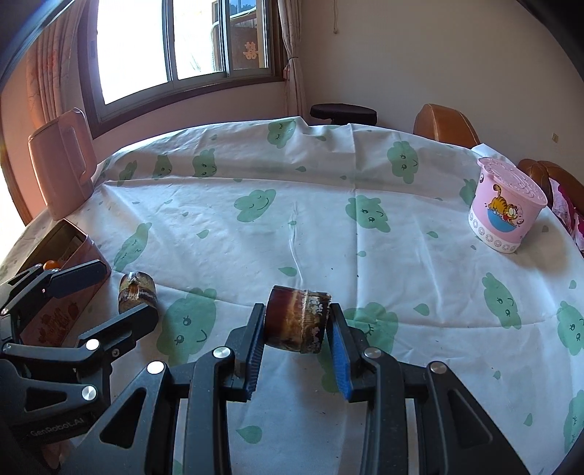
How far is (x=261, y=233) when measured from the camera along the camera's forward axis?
20.6 cm

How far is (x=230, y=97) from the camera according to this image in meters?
1.35

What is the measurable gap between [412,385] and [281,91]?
7.775 ft

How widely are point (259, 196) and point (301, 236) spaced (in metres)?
0.09

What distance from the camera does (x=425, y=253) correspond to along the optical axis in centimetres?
18.2

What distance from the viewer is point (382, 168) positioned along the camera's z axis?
0.26 m

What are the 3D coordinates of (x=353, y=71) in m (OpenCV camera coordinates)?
(0.584, -1.771, 1.624)

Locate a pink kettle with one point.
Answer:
[61, 168]

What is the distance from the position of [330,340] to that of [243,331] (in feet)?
0.14

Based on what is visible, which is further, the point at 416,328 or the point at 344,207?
the point at 344,207

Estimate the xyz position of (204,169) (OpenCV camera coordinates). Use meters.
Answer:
(-0.136, -0.124, 0.304)

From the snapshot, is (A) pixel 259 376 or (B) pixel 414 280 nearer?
(A) pixel 259 376

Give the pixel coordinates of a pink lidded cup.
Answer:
[505,204]

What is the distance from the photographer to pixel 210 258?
0.609ft

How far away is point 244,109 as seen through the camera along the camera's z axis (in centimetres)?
151.8

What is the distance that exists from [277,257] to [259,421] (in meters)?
0.12

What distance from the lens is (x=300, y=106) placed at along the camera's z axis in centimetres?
190.2

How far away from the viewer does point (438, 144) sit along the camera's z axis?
253 mm
